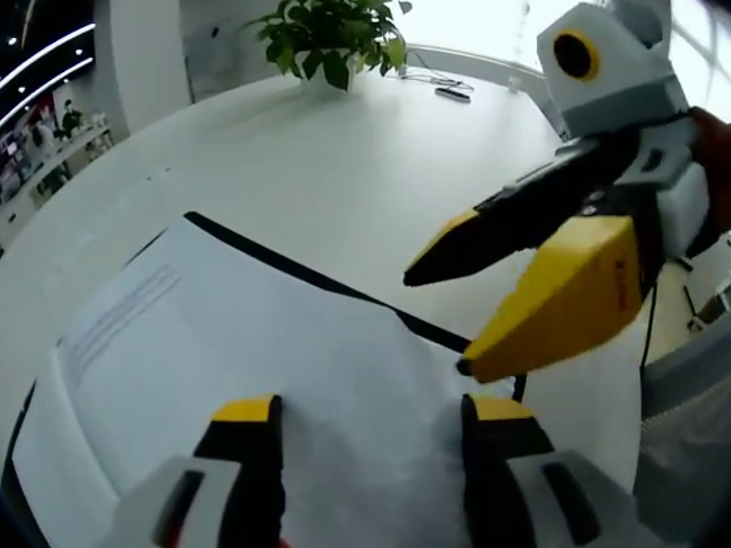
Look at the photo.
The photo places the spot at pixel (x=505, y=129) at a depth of 46.4 centimeters.
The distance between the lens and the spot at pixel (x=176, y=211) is 24.3 centimeters.
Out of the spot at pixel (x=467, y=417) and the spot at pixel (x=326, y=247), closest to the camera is the spot at pixel (x=467, y=417).
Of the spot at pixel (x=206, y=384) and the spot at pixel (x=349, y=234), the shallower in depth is the spot at pixel (x=206, y=384).
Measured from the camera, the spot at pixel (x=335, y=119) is 42.5 centimeters away.
